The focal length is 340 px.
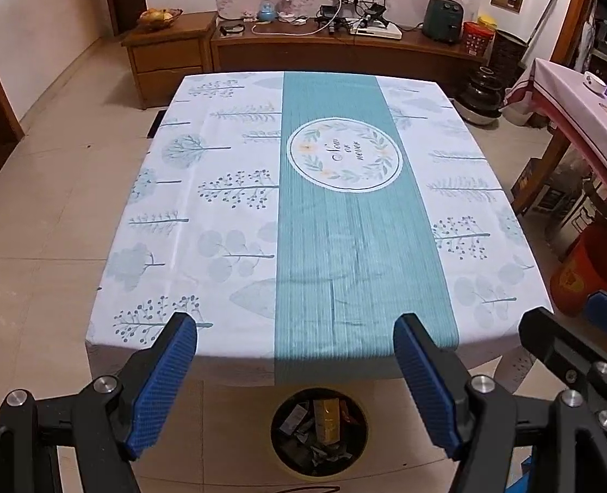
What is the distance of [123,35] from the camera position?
268.0 centimetres

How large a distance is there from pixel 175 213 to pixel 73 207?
1243 mm

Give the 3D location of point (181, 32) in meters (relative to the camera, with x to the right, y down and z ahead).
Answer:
(-0.646, -1.124, 1.425)

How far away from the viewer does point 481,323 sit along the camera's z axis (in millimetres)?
395

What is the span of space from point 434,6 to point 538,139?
119.4 centimetres

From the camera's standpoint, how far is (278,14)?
182.6 centimetres

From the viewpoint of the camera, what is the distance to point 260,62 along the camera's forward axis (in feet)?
5.730

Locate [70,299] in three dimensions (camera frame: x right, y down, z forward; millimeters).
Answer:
(-899, 221, 1060)

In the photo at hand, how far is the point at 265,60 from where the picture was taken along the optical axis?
5.717 ft

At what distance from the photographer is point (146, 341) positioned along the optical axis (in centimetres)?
36.1

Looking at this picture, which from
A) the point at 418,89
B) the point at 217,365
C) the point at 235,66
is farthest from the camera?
the point at 235,66

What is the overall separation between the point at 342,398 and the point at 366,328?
46.1cm

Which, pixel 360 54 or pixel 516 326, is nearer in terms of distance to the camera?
pixel 516 326

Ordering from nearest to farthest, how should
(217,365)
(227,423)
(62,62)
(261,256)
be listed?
(217,365)
(261,256)
(227,423)
(62,62)

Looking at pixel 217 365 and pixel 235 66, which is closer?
pixel 217 365

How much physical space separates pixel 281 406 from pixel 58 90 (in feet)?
9.579

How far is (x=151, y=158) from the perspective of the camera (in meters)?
0.541

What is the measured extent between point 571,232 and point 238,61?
2.018 meters

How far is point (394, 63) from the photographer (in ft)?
5.926

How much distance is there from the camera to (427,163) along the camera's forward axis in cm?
56.9

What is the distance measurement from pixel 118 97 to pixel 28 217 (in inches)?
42.62

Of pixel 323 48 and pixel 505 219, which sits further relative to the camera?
pixel 323 48

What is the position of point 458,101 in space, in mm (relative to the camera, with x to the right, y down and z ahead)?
(1013, -923, 1863)
